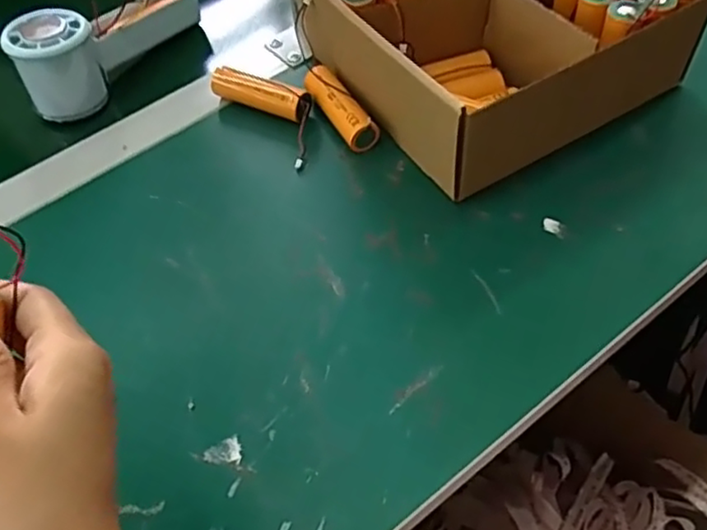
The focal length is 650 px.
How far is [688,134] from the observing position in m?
0.422

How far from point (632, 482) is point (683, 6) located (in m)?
0.563

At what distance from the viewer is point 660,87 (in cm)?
43.5

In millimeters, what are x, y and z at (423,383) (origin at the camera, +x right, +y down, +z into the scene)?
(36, 61, 335)

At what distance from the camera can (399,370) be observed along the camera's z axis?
0.341 meters

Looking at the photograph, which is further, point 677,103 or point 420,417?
point 677,103

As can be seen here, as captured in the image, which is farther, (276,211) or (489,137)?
(276,211)

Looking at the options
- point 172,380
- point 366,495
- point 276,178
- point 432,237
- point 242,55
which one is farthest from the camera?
point 242,55

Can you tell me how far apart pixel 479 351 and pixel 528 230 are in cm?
8.8

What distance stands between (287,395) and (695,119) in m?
0.319

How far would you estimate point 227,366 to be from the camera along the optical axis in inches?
13.79

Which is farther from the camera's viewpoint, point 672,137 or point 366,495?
point 672,137

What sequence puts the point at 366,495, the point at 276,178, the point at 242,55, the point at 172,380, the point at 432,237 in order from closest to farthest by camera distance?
the point at 366,495
the point at 172,380
the point at 432,237
the point at 276,178
the point at 242,55

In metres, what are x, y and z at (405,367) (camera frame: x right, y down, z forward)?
(0.027, 0.054, 0.342)

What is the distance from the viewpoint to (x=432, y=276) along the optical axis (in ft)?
1.225

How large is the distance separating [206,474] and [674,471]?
0.620 meters

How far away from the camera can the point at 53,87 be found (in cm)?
46.2

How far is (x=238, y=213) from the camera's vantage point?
0.412 metres

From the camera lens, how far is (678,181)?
1.309 ft

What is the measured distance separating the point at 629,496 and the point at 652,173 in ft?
1.614

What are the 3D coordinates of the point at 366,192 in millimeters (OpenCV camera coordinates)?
(8, -46, 414)

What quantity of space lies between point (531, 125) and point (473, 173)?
42 millimetres

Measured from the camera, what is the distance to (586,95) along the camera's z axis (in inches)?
15.25
